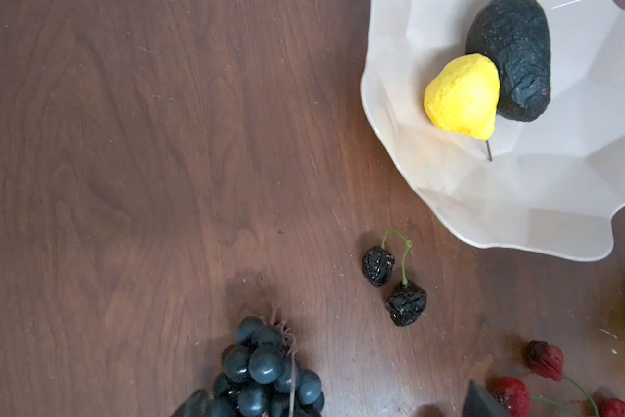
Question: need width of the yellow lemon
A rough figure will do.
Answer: 5 cm

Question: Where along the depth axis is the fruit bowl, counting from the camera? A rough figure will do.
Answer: 27 cm

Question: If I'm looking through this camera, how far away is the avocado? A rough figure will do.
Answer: 24 cm

